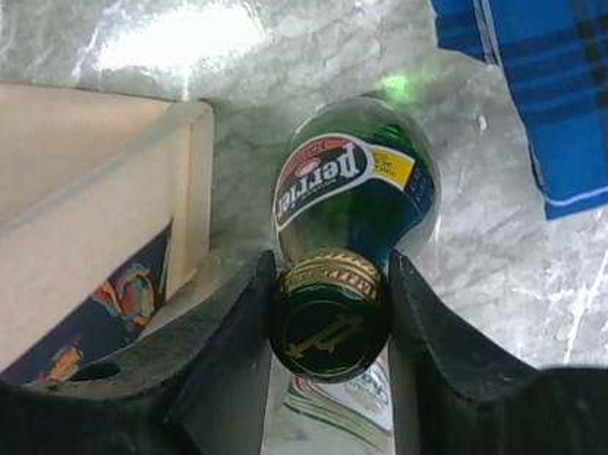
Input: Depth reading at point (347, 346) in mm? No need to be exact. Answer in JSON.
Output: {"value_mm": 87}
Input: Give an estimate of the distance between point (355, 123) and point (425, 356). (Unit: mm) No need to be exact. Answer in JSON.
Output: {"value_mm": 131}
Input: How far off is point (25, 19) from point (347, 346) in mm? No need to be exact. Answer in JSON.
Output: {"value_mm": 291}
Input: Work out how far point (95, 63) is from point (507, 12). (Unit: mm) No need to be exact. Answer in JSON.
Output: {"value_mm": 207}
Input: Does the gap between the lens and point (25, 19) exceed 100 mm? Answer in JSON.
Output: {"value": true}
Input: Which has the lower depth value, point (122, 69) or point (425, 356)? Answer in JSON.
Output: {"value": "point (425, 356)"}
